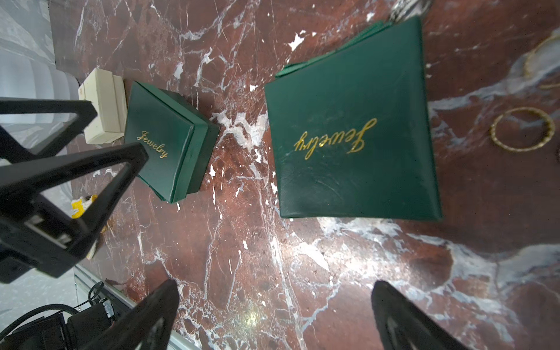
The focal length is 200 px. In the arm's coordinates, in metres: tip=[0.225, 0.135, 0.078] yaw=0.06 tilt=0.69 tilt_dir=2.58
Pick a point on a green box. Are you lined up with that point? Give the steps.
Green box: pixel (178, 135)
Going straight down, the gripper lands at: (325, 238)
Error right in the picture ≈ -0.128 m
Error up in the picture ≈ 0.077 m
Picture right, in the arm's axes = (cos(yaw), sin(yaw)) = (cos(0.06), sin(0.06)) = (0.998, 0.060)
Picture up, in the arm's axes = (-sin(yaw), cos(yaw)) = (-0.060, 0.998)
Move = error right × picture right + error up × picture up = -0.128 × (0.998, 0.060) + 0.077 × (-0.060, 0.998) = (-0.132, 0.069) m
Goal = tip + move = (0.225, 0.135) + (-0.132, 0.069) = (0.093, 0.204) m
Length of the move = √((-0.132)² + 0.069²) = 0.149 m
Lined up (within 0.02 m)? 0.149 ≥ 0.02, so no
